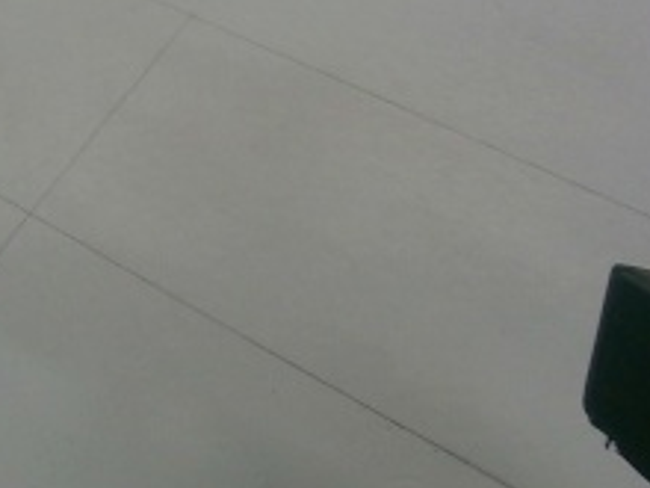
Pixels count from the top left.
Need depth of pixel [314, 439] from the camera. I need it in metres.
0.170 m.
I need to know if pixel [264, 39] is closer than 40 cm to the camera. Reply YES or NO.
YES.
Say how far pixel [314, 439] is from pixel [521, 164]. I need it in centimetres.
10.8 cm.
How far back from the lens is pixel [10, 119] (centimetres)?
19.9 cm.
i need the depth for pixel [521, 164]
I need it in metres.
0.214 m.
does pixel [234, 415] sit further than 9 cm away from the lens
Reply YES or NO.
YES.
